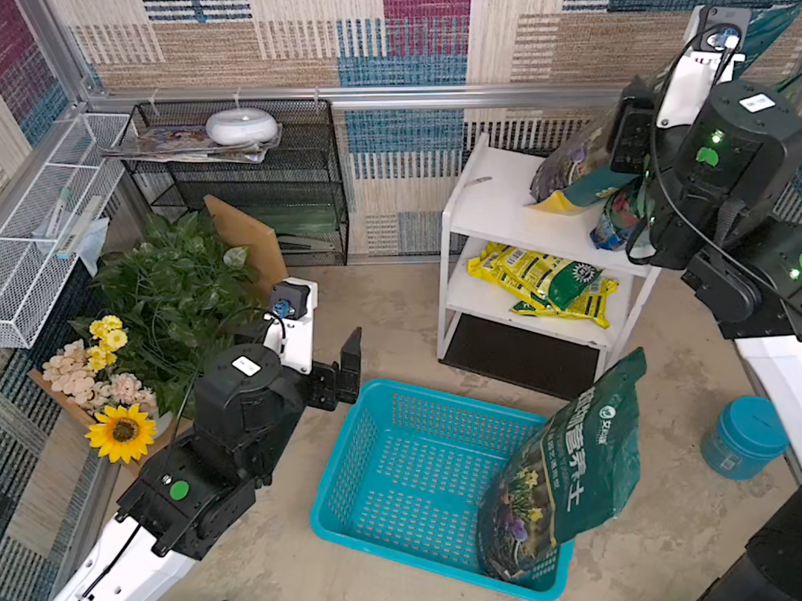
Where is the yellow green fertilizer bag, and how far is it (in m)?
(527, 274), 0.886 m
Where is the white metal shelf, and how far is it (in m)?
(526, 293), 0.891 m
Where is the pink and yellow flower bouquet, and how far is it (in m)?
(83, 371), 0.753 m
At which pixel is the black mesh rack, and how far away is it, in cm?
(298, 190), 112.9 cm
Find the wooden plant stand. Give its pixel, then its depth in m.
(259, 240), 0.877 m
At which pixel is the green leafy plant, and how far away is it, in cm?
(174, 293), 83.8 cm
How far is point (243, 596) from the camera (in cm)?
81.4
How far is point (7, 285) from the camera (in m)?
0.729
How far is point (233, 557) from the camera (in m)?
0.849
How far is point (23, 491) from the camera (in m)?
0.810
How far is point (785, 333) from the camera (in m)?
0.386
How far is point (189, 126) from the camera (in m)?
0.959
